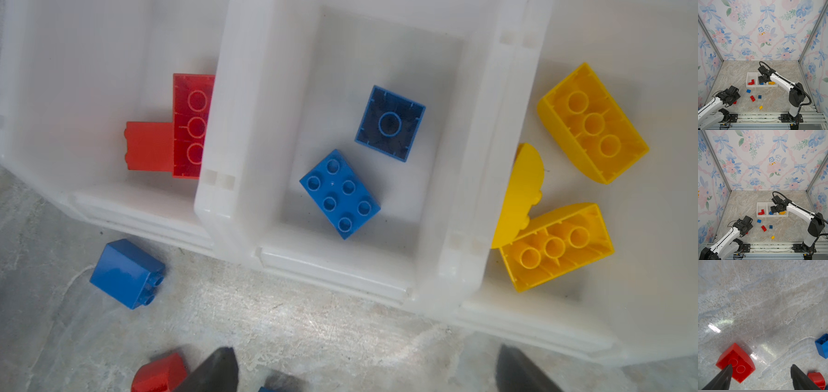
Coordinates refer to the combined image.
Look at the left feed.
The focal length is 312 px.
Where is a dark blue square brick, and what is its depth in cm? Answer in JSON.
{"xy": [390, 124], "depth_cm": 18.3}
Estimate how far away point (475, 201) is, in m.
0.144
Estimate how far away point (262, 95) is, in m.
0.154
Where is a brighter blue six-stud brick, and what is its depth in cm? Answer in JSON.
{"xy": [340, 194], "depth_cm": 20.5}
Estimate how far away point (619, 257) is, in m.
0.195
